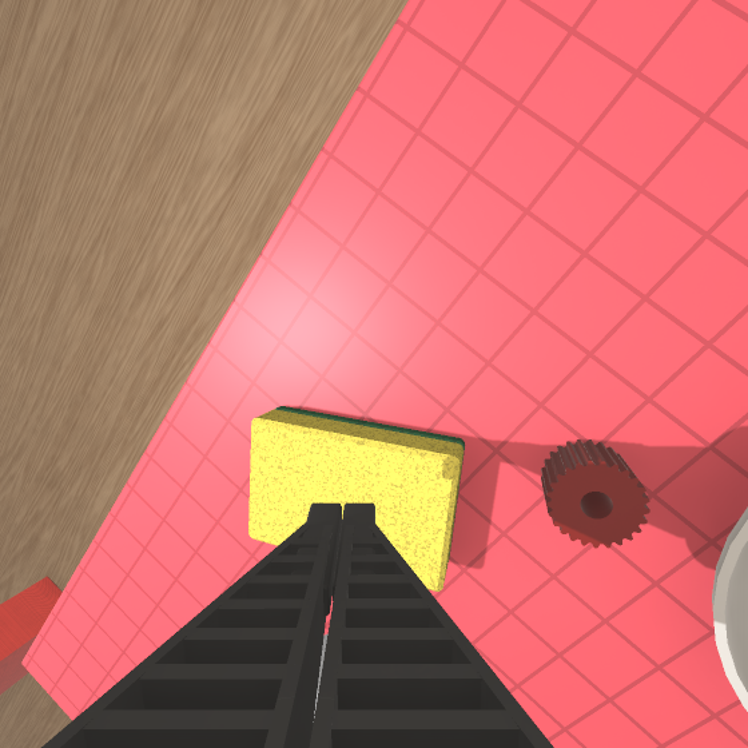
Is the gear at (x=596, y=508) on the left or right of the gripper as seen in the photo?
right
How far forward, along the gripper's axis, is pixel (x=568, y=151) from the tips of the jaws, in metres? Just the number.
0.055
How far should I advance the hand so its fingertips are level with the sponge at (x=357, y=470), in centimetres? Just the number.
4.4
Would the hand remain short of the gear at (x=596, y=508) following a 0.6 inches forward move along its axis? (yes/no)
Yes.
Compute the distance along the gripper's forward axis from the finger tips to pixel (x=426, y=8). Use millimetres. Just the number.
74
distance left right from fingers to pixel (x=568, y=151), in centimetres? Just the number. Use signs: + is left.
-7.6
